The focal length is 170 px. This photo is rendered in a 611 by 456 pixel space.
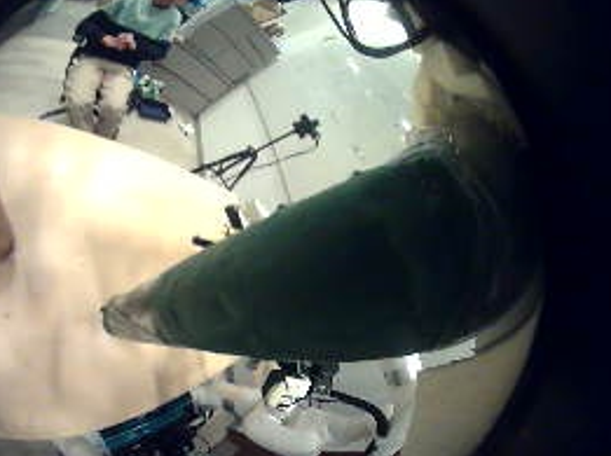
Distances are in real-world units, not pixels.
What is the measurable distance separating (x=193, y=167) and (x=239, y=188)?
26.47 inches

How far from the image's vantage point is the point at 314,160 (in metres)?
1.370

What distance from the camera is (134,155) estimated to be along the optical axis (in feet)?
1.114

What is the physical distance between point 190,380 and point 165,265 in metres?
0.366

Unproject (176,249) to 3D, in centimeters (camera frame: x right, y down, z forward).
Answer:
(-37.6, 5.9, 42.2)

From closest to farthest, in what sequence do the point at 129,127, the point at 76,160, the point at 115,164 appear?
the point at 76,160, the point at 115,164, the point at 129,127

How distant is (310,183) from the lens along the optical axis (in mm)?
1350

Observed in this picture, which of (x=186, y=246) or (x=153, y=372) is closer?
(x=153, y=372)

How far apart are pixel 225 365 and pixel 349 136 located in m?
1.587

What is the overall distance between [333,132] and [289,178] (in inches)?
20.44

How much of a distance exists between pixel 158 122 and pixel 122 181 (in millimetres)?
1589

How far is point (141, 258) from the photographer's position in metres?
0.298

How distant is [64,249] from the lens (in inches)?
4.40

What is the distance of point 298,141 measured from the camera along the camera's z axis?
143.2cm

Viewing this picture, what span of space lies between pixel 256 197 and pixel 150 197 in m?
1.057

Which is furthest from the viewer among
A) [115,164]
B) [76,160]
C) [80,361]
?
[115,164]

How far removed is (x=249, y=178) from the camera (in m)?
1.459

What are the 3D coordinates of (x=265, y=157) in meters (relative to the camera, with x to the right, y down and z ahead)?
(-0.304, -0.610, 1.464)

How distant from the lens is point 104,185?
0.231m

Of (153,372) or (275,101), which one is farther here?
(275,101)

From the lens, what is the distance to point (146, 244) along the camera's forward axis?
1.056 feet

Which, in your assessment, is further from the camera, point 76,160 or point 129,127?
point 129,127

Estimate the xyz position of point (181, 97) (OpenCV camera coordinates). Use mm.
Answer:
(-1226, -1634, 1438)
